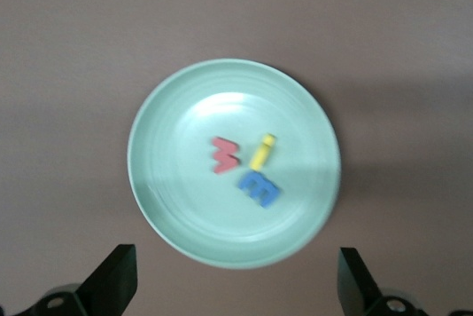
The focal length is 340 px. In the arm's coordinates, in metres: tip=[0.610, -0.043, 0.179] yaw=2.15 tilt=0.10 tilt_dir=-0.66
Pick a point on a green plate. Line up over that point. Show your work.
Green plate: at (237, 101)
Going straight down, the gripper lands at: (265, 176)
Gap right in the picture ≈ -0.025 m
Gap up in the picture ≈ 0.073 m
Picture right, in the arm's axes = (cos(yaw), sin(yaw)) = (cos(2.15), sin(2.15)) = (-0.547, 0.837)
Picture up, in the arm's axes = (-sin(yaw), cos(yaw)) = (-0.837, -0.547)
Move = gap right · picture right + gap up · picture up = -0.025 · (-0.547, 0.837) + 0.073 · (-0.837, -0.547) = (-0.047, -0.061) m
Goal = tip + move = (0.610, -0.043) + (-0.047, -0.061) = (0.563, -0.104) m
Distance to move = √((-0.047)² + (-0.061)²) = 0.077 m
Lined up to begin with (within 0.02 m)? 0.077 ≥ 0.02, so no
